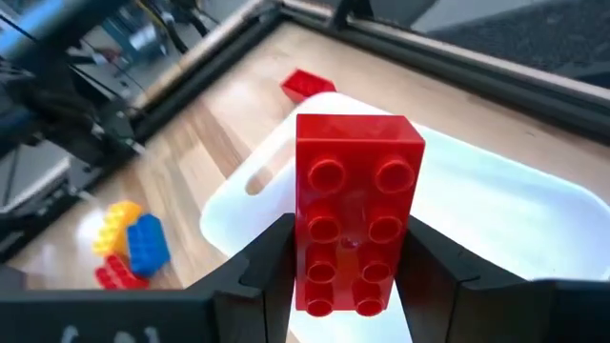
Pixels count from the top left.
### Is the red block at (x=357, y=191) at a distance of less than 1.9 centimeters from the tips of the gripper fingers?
No.

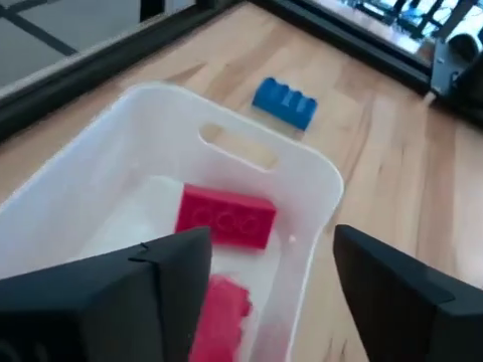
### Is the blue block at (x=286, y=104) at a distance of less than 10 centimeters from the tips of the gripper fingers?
No.

